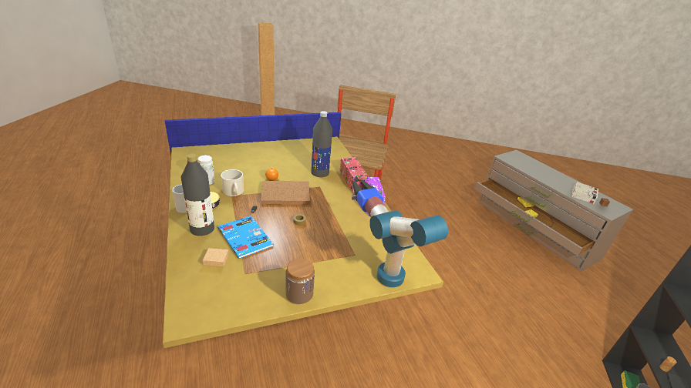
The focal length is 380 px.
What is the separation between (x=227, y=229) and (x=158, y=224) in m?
1.462

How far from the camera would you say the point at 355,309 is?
2.176 metres

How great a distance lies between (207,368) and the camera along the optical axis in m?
1.809

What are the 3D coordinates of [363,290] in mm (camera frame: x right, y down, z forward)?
(60, 319, 1265)

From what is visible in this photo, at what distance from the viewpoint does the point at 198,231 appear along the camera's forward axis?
1.404 meters

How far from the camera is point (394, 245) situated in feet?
3.884

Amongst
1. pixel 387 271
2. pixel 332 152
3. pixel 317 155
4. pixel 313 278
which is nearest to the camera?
pixel 313 278

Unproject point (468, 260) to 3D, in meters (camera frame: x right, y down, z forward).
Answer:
(0.836, 0.454, 2.613)

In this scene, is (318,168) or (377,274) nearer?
(377,274)

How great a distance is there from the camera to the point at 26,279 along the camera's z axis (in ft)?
7.034

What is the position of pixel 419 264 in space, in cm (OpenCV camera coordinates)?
(27.0, 25.6, 139.5)

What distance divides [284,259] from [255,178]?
566 mm

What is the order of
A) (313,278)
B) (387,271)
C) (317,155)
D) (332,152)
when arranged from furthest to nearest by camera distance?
(332,152) → (317,155) → (387,271) → (313,278)

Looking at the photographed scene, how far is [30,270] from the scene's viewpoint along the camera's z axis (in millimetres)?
2201

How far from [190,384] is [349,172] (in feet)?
3.944

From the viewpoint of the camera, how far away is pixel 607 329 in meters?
2.219

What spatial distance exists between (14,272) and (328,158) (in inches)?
76.29

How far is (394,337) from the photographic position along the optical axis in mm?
2045

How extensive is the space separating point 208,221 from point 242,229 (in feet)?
0.413

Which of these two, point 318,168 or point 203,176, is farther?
point 318,168

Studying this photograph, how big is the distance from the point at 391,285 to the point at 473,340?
1074mm

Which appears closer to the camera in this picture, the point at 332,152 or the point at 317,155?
the point at 317,155

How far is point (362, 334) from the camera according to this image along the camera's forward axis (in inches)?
80.45
